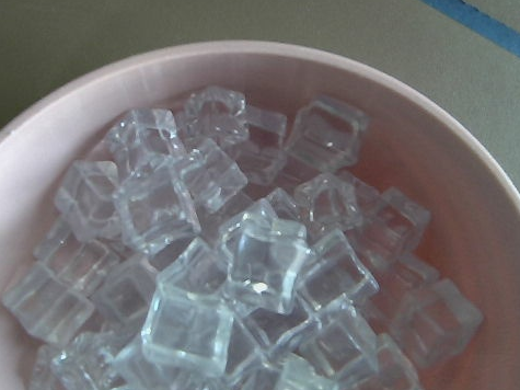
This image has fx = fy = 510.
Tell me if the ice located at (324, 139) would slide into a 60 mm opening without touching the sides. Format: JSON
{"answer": true}
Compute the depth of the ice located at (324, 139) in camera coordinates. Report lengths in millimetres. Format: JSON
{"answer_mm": 186}
